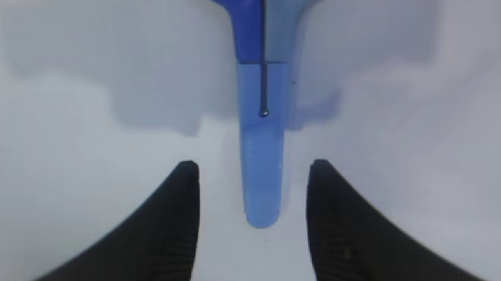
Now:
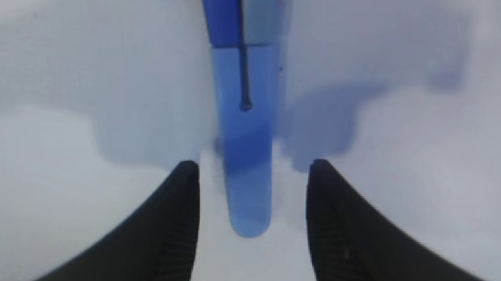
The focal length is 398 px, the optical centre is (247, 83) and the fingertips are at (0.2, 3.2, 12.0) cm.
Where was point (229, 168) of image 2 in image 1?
[245, 166]
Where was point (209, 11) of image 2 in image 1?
[238, 34]
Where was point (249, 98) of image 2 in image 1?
[266, 106]
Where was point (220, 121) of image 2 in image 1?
[240, 126]
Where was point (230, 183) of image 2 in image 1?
[246, 179]
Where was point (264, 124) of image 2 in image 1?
[277, 130]
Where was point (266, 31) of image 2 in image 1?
[283, 51]
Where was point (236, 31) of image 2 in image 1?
[258, 49]
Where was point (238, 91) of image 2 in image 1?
[258, 101]
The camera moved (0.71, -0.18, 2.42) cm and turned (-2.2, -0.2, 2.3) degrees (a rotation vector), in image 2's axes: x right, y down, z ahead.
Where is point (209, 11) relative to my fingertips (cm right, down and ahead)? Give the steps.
In image 1: (238, 34)
Lens distortion: small
Corrected for the turn = (238, 34) rotated by (2.2, 0.2, -2.3) degrees = (237, 19)
Shift in x = 237 − 209 = 28 px
Pixels from centre = 237 − 247 = -10 px
Depth = (focal length × move right − pixels from centre × move ahead) / shift = (398 × 0.71 − (-10) × 2.42) / 28 = (282.58 − (-24.2)) / 28 = 306.78 / 28 = 11.0 cm
Right of the camera = (x − centre x) × depth / focal length = (209 − 247) × 11.0 / 398 = -1.1 cm
Down from the camera = (y − centre y) × depth / focal length = (11 − 83) × 11.0 / 398 = -2.0 cm
From the fingertips = (right, down, depth) − fingertips = (-1.1, -2.0, 11.0) − (0.2, 3.2, 12.0) = (-1.3, -5.2, -1.0) cm
Between the fingers? no
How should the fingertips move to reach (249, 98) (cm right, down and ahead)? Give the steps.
In image 1: (266, 106)
Lens distortion: small
Corrected for the turn = (266, 106) rotated by (2.2, 0.2, -2.3) degrees = (268, 90)
Shift in x = 268 − 249 = 19 px
Pixels from centre = 268 − 247 = 21 px
Depth = (focal length × move right − pixels from centre × move ahead) / shift = (398 × 0.71 − 21 × 2.42) / 19 = (282.58 − 50.82) / 19 = 231.76 / 19 = 12.2 cm
Right of the camera = (x − centre x) × depth / focal length = (249 − 247) × 12.2 / 398 = 0.1 cm
Down from the camera = (y − centre y) × depth / focal length = (98 − 83) × 12.2 / 398 = 0.5 cm
From the fingertips = (right, down, depth) − fingertips = (0.1, 0.5, 12.2) − (0.2, 3.2, 12.0) = (-0.1, -2.7, 0.2) cm
Between the fingers? no
